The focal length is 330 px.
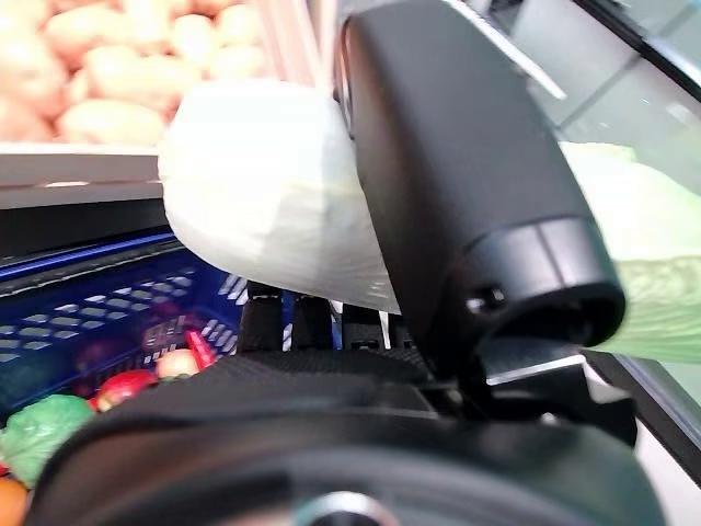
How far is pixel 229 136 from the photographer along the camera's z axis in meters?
0.110

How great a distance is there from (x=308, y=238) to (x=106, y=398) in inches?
20.01

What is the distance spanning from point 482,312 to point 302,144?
8.1 centimetres

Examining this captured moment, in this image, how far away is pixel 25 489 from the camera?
381mm

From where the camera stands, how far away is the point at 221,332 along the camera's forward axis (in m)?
0.541

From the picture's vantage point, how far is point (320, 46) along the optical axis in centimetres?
48.7

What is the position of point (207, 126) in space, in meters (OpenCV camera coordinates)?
(-0.047, -0.044, 0.112)

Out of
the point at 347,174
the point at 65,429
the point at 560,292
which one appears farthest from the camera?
the point at 65,429

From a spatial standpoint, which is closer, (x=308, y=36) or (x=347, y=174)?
(x=347, y=174)

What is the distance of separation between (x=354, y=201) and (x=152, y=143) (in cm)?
28.6

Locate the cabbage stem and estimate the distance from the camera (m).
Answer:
(263, 209), 0.110 m

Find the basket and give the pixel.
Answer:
(88,328)

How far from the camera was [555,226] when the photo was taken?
50 millimetres

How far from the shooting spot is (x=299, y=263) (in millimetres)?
120

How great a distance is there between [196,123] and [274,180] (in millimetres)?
35

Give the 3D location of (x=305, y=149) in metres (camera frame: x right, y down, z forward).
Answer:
(-0.014, -0.035, 0.107)

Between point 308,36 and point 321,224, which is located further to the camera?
point 308,36

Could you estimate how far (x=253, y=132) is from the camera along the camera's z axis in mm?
110

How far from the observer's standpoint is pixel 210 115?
0.373ft
